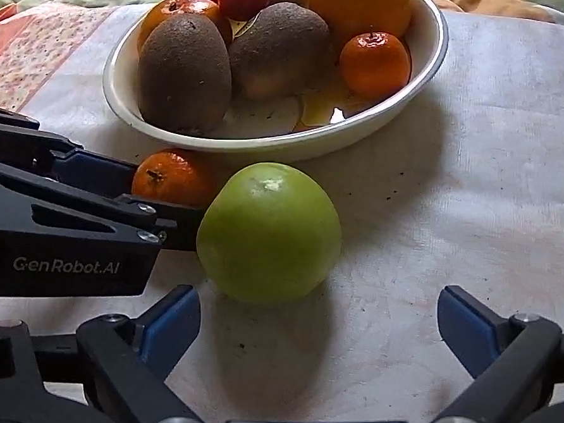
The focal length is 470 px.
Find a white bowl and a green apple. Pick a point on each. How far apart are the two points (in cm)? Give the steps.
White bowl: pixel (426, 39), depth ≈ 25.9 cm
Green apple: pixel (268, 239), depth ≈ 15.6 cm
Gap across the image ≈ 12.9 cm
Depth gap = 25.9 − 15.6 = 10.3 cm
Distance = √(gap across the image² + depth gap²) = √(12.9² + 10.3²) = 16.5 cm
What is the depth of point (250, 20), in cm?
25.0
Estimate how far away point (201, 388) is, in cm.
16.4
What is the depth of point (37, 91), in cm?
31.7
